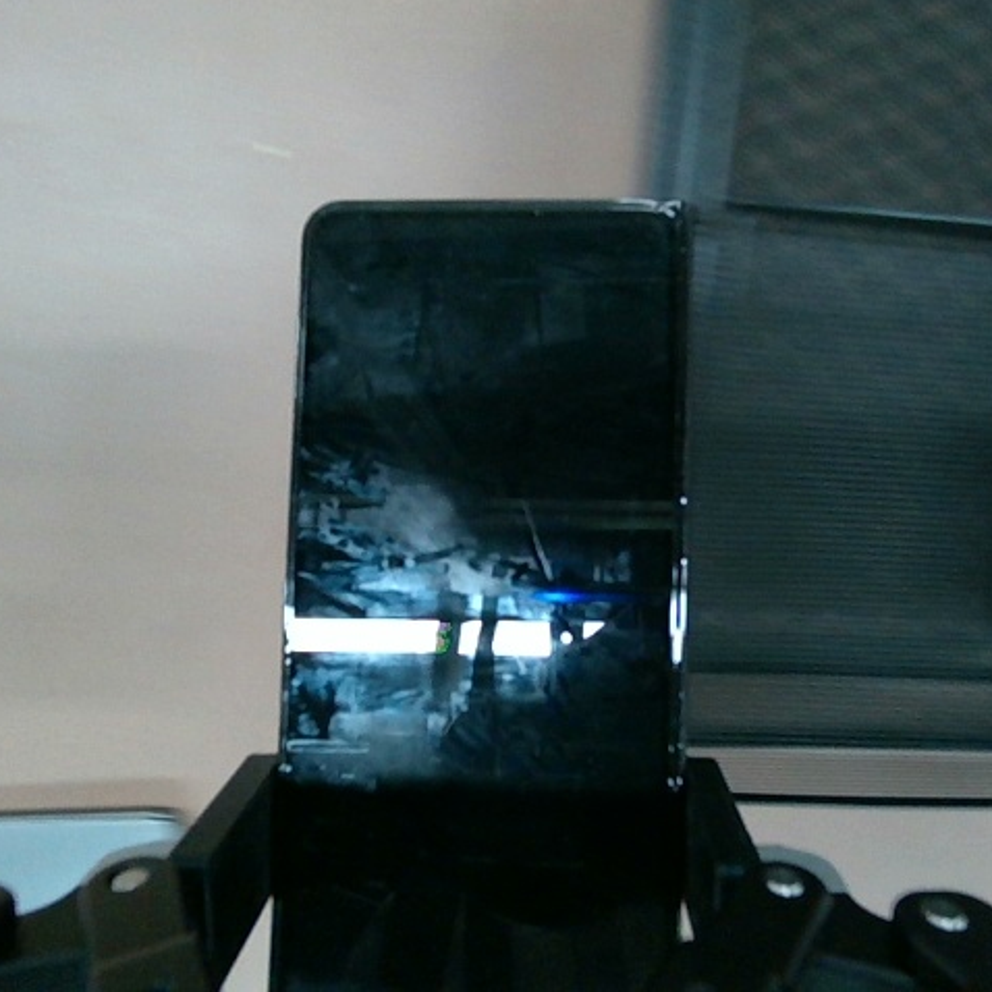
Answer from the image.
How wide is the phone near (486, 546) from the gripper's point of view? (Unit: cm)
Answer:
roughly 6.9 centimetres
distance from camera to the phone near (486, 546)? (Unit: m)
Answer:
Roughly 0.140 metres from the viewpoint.
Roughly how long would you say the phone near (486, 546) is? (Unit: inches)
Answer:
Around 4.1 inches, longest side.
